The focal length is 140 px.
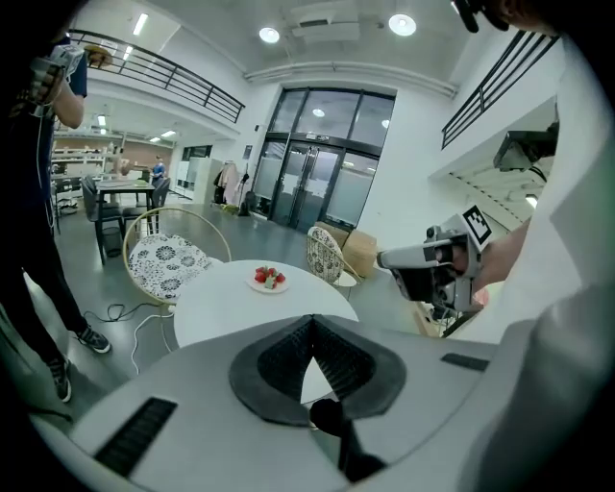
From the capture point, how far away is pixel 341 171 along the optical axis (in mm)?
3075

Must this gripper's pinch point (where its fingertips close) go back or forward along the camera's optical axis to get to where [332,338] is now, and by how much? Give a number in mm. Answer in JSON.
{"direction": "back", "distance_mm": 27}

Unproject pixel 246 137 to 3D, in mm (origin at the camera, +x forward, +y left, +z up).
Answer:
(3361, 1760, 3078)

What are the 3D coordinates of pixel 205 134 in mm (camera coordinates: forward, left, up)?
(3265, 3219, 3505)

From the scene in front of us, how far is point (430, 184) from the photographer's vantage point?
1.897 metres

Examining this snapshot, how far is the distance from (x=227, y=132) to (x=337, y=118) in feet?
10.276

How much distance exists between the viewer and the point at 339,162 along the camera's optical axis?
9.952ft

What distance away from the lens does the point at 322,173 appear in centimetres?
320.1

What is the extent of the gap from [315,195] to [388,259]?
3374 millimetres

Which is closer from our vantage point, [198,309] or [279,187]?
[198,309]

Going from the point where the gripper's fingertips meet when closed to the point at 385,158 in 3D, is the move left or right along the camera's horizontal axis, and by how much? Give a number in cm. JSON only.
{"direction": "right", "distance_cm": 128.0}

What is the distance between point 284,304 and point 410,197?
2595 millimetres

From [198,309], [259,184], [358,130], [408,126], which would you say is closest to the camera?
[198,309]

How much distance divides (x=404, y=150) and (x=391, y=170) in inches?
18.28

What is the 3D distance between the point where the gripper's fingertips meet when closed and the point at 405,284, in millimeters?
194

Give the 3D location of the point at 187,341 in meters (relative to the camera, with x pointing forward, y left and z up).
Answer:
(0.173, 0.199, -0.157)

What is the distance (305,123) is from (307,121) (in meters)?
0.070

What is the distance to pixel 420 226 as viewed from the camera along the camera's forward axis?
205.9cm

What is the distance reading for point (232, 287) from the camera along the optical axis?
31.2cm

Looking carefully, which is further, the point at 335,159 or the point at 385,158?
the point at 335,159

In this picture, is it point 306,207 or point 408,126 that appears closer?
point 408,126

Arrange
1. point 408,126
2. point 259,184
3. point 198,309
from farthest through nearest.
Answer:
point 259,184
point 408,126
point 198,309

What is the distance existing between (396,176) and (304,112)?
115.87 inches

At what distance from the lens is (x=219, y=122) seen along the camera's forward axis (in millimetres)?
3052

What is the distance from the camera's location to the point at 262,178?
11.696 feet

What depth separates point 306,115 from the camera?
9.786 feet

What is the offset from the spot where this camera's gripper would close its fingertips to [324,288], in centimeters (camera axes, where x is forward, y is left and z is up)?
(29.3, -3.6, -6.7)
